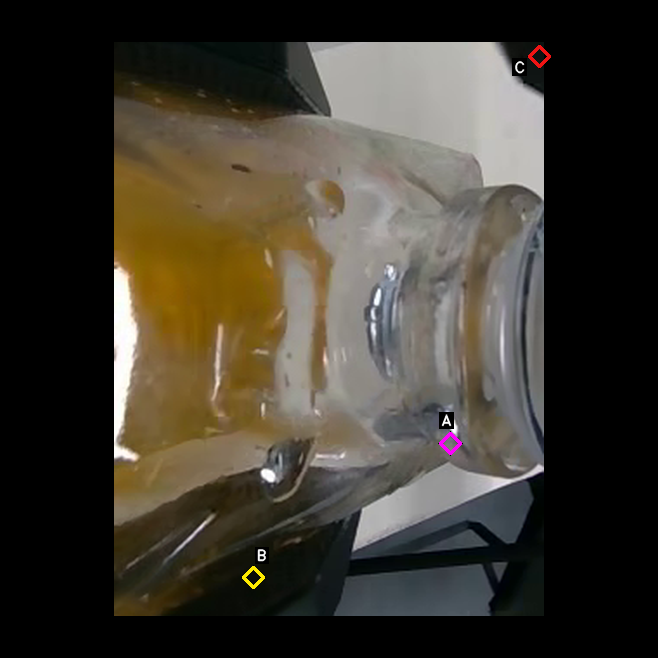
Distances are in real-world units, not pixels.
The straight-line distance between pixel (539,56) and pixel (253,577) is 6 cm.
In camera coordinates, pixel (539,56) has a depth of 7 cm.
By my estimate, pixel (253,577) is 7 cm from the camera.
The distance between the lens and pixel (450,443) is 7 cm.
